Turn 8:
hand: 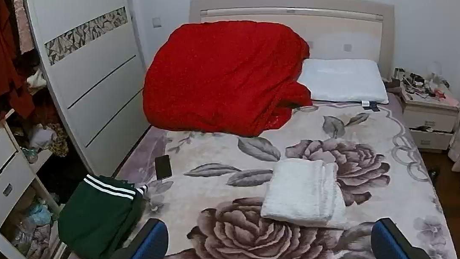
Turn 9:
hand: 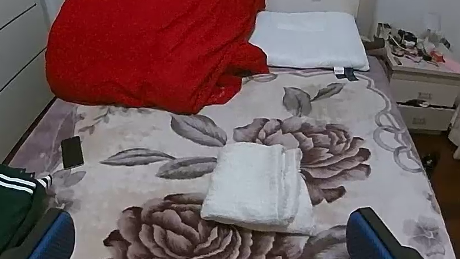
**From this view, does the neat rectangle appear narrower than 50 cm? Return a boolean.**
True

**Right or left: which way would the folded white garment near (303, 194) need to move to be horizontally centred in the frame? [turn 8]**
Left.

